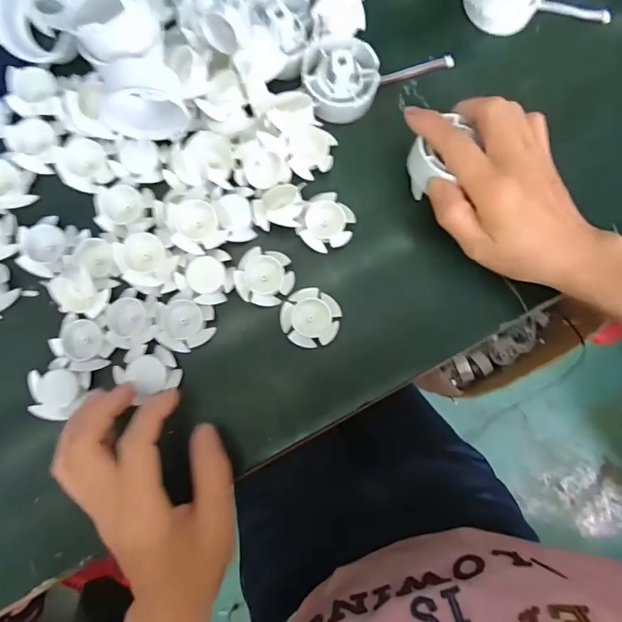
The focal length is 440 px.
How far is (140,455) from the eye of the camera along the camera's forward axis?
0.771ft

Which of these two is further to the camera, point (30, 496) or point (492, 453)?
point (492, 453)

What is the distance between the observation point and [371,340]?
330mm

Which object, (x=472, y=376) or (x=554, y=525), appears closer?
(x=472, y=376)

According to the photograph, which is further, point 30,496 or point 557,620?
point 30,496

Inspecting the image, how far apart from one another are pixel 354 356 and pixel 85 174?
0.23m

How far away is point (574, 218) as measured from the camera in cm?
28.7

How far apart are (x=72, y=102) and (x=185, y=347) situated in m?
0.18

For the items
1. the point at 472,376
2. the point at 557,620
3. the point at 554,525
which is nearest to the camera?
the point at 557,620

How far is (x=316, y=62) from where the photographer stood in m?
0.33

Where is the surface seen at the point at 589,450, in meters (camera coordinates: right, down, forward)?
(0.679, 0.340, 1.067)

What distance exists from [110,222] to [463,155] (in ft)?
0.81

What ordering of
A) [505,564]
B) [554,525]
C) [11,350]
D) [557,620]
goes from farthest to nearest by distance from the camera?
[554,525] → [11,350] → [505,564] → [557,620]

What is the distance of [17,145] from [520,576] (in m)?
0.44

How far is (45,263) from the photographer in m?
0.31

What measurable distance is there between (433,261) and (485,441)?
0.90 metres

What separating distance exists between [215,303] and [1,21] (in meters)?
0.24

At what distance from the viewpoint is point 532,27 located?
0.35 m

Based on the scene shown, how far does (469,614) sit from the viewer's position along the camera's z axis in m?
0.26

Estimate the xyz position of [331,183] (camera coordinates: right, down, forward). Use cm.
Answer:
(1.6, -9.7, 33.7)

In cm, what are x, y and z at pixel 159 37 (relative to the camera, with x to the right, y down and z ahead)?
(-10.1, -18.1, 29.6)

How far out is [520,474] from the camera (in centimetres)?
107.1

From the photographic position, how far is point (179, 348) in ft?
1.01
